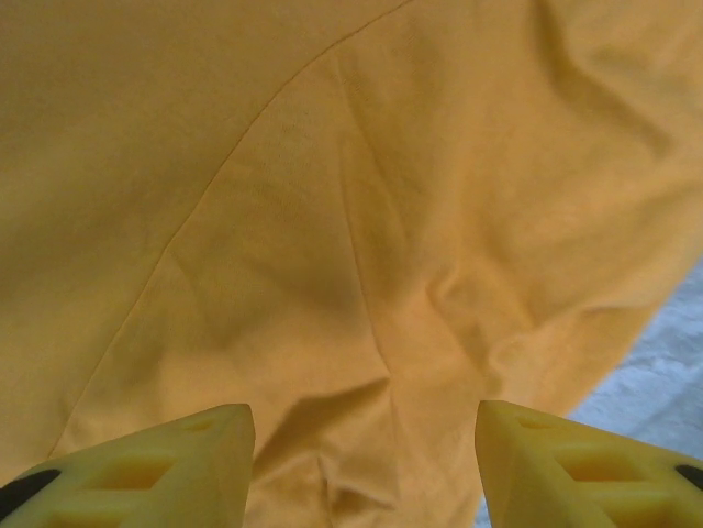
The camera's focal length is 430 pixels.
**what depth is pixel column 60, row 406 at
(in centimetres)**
13.5 centimeters

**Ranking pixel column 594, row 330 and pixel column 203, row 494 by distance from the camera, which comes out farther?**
pixel column 594, row 330

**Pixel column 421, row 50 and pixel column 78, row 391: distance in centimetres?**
14.4 centimeters

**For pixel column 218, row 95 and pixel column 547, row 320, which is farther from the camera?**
pixel column 547, row 320

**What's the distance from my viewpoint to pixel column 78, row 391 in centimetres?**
13.4 centimeters

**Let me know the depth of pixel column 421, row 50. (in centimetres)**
11.6 centimeters

